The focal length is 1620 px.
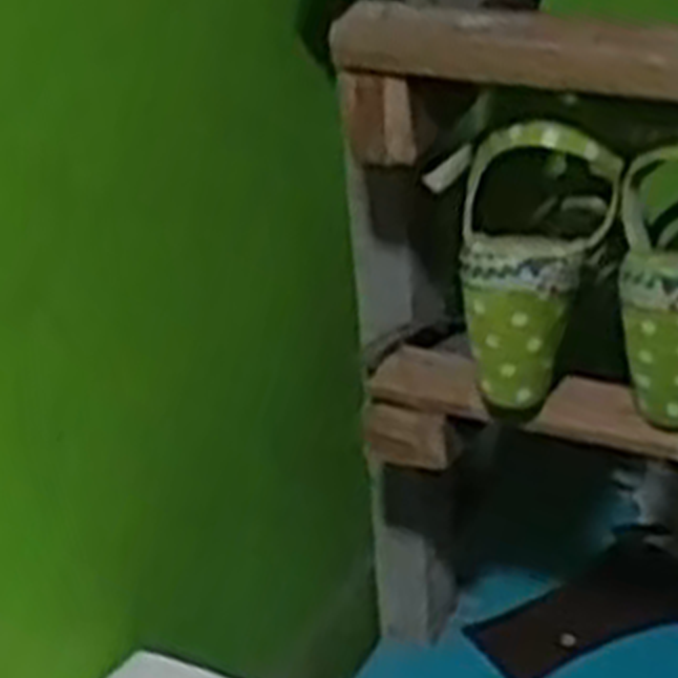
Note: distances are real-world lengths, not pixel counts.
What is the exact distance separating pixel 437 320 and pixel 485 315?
156mm

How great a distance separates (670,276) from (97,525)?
12.68 inches

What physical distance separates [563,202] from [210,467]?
26.1cm

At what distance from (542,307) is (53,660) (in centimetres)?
30.4

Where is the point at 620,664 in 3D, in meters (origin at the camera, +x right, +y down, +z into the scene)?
(0.184, 0.213, 1.051)

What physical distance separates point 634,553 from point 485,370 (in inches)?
14.82

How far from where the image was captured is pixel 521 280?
0.809 meters

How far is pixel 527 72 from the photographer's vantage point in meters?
0.788

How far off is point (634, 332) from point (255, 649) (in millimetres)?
325

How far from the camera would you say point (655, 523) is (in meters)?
1.169

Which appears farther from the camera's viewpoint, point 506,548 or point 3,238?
point 506,548

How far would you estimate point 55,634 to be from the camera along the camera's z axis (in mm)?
808

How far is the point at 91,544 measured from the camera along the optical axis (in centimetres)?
84.6

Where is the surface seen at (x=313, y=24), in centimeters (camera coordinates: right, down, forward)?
(-1.4, -17.5, 91.8)

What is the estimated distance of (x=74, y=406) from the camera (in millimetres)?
825

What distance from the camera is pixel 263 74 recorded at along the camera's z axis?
2.994ft

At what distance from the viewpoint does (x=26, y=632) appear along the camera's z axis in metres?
0.788

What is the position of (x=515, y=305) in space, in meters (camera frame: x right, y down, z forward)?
(0.088, -0.016, 0.815)

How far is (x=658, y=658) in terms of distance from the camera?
1055mm
